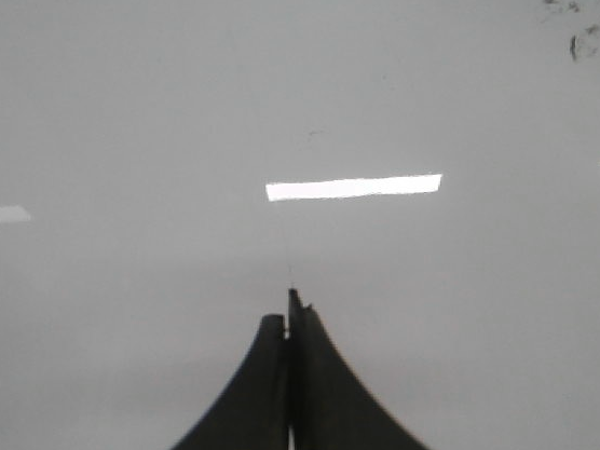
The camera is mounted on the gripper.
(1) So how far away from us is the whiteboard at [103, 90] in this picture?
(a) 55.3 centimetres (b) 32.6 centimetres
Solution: (b) 32.6 centimetres
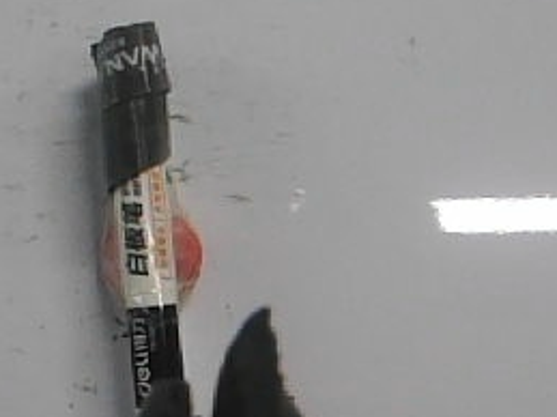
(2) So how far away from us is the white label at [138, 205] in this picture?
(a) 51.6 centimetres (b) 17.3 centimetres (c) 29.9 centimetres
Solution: (c) 29.9 centimetres
